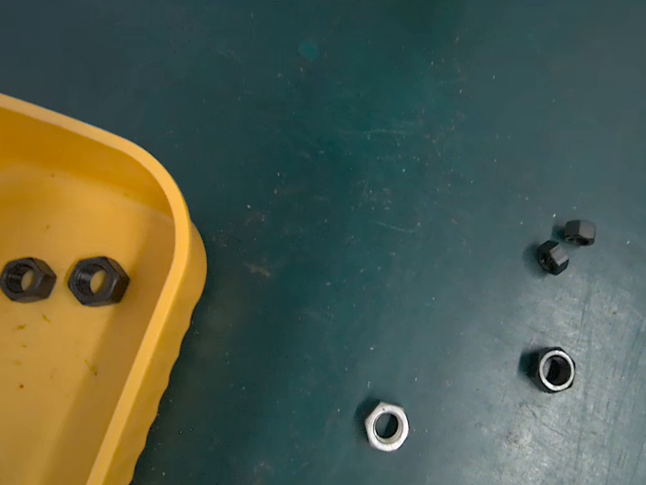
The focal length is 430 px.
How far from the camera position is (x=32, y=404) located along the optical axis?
0.258m

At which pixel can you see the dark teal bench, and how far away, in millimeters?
[397, 72], 290 millimeters

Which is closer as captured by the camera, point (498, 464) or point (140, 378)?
point (140, 378)

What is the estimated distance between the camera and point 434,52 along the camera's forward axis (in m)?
0.291

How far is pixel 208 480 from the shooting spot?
9.58 inches

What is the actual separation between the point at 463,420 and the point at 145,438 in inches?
6.95

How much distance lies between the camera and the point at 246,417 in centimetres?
24.9

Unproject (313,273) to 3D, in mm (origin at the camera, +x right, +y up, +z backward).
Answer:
(-3, -18, -264)

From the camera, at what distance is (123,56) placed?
0.304 m

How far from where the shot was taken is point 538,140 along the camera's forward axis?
272mm

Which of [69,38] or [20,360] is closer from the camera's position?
[20,360]

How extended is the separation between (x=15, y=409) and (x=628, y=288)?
35.8cm

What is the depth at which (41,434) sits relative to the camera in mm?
254

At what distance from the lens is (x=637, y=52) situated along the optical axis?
282 mm

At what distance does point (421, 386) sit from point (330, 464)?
0.066m

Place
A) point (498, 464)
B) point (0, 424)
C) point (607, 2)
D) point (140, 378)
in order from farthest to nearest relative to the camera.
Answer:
point (607, 2), point (0, 424), point (498, 464), point (140, 378)

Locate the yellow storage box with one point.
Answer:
[172, 217]

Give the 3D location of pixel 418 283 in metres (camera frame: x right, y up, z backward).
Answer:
(0.059, -0.023, -0.258)

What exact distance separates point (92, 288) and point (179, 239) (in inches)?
3.61
